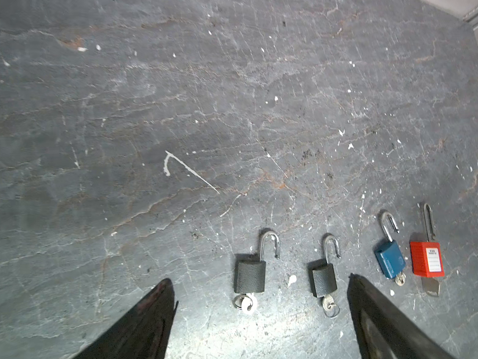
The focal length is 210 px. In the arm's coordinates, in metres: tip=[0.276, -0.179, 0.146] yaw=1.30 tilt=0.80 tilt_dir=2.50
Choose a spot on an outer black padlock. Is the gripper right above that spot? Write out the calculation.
Outer black padlock: at (250, 275)
Where the gripper would land: (217, 259)
Offset right in the picture ≈ 0.032 m
Offset up in the picture ≈ -0.015 m
Picture right, in the arm's axes = (cos(yaw), sin(yaw)) = (cos(1.30), sin(1.30)) = (0.267, 0.964)
Picture up, in the arm's axes = (-sin(yaw), cos(yaw)) = (-0.964, 0.267)
Move = offset right · picture right + offset up · picture up = 0.032 · (0.267, 0.964) + (-0.015) · (-0.964, 0.267) = (0.023, 0.027) m
New position = tip + move = (0.276, -0.179) + (0.023, 0.027) = (0.299, -0.152) m
Distance to move = √(0.023² + 0.027²) = 0.035 m
Lined up (within 0.02 m)? 0.035 ≥ 0.02, so no
